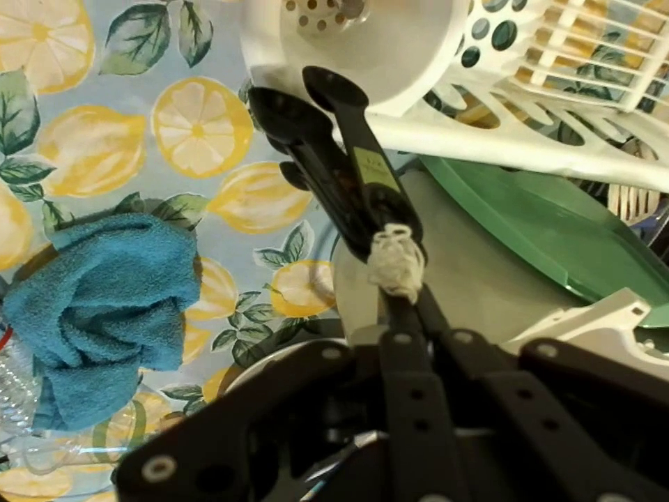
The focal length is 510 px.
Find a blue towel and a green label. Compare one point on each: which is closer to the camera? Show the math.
Blue towel: at (93, 311), depth ≈ 42.1 cm
Green label: at (375, 169), depth ≈ 18.7 cm
Compare the depths: 18.7 < 42.1
Answer: green label
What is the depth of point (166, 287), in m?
0.42
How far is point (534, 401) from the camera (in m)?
0.10
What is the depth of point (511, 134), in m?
0.35
